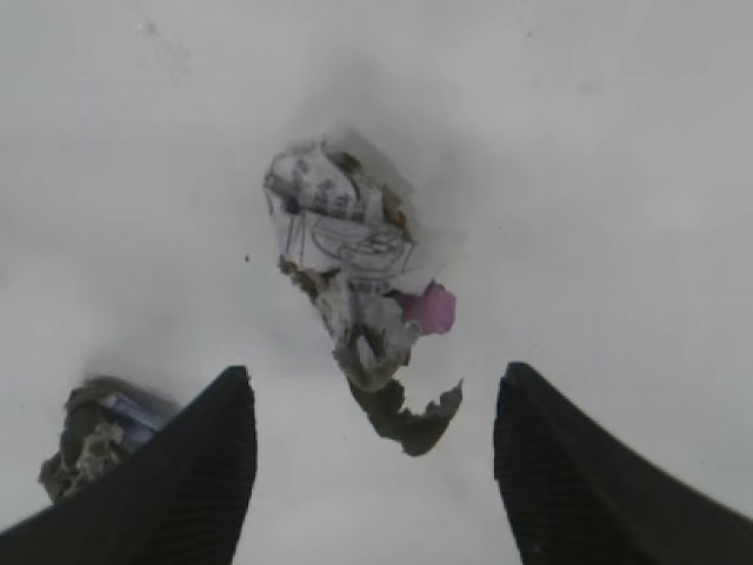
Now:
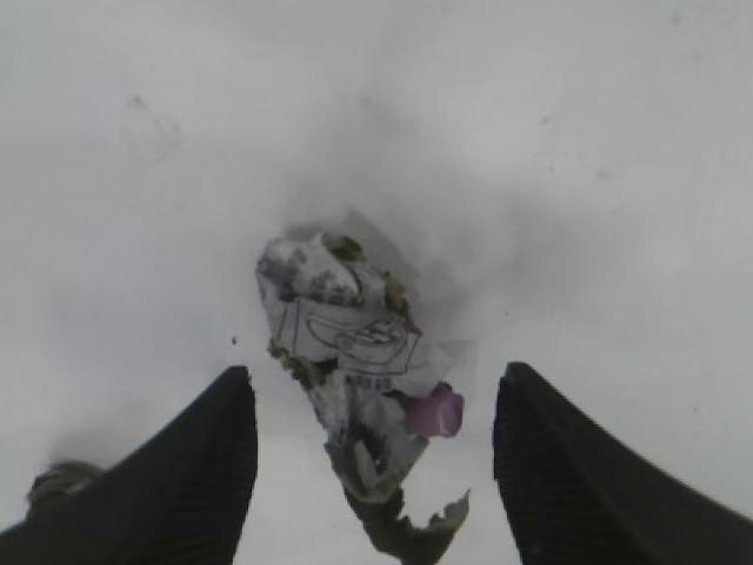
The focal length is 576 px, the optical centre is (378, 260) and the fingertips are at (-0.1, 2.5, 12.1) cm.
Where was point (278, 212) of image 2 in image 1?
[282, 130]
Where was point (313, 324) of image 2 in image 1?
[318, 236]
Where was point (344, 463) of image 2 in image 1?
[348, 359]
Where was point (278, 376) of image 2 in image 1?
[287, 289]
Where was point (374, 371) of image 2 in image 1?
[374, 277]
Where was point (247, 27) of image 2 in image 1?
out of view
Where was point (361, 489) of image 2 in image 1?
[363, 378]
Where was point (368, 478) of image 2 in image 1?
[369, 366]
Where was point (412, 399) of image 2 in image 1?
[408, 296]
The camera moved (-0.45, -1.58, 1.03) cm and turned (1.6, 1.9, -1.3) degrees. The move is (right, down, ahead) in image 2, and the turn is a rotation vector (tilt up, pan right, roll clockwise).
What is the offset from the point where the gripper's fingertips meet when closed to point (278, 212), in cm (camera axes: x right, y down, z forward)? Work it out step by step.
Same point in image 1: (282, 130)
Lens distortion: small
Without the rotation = (282, 130) rotated by (-1.6, -1.9, 1.3) degrees = (266, 144)
Disparity in y = 144 − 212 = -68 px
Pixels from centre = 144 − 260 = -116 px
Depth = (focal length × move down − pixels from centre × move ahead) ÷ disparity = (576 × (-1.58) − (-116) × 1.03) ÷ (-68) = (-910.08 − (-119.48)) ÷ (-68) = -790.6 ÷ (-68) = 11.6 cm
Right of the camera = (x − centre x) × depth ÷ focal length = (278 − 378) × 11.6 ÷ 576 = -2.0 cm
Down from the camera = (y − centre y) × depth ÷ focal length = (212 − 260) × 11.6 ÷ 576 = -1.0 cm
Offset = (right, down, depth) − fingertips = (-2.0, -1.0, 11.6) − (-0.1, 2.5, 12.1) = (-1.9, -3.5, -0.5) cm
Would the fingertips close on that exact spot? no
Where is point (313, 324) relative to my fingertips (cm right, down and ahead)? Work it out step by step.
Same point in image 1: (318, 236)
Lens distortion: small
Without the rotation = (318, 236) rotated by (-1.6, -1.9, 1.3) degrees = (299, 250)
Disparity in y = 250 − 324 = -74 px
Pixels from centre = 250 − 260 = -10 px
Depth = (focal length × move down − pixels from centre × move ahead) ÷ disparity = (576 × (-1.58) − (-10) × 1.03) ÷ (-74) = (-910.08 − (-10.3)) ÷ (-74) = -899.78 ÷ (-74) = 12.2 cm
Right of the camera = (x − centre x) × depth ÷ focal length = (313 − 378) × 12.2 ÷ 576 = -1.4 cm
Down from the camera = (y − centre y) × depth ÷ focal length = (324 − 260) × 12.2 ÷ 576 = 1.4 cm
Offset = (right, down, depth) − fingertips = (-1.4, 1.4, 12.2) − (-0.1, 2.5, 12.1) = (-1.3, -1.1, 0.1) cm
Would the fingertips close on that exact spot? maybe
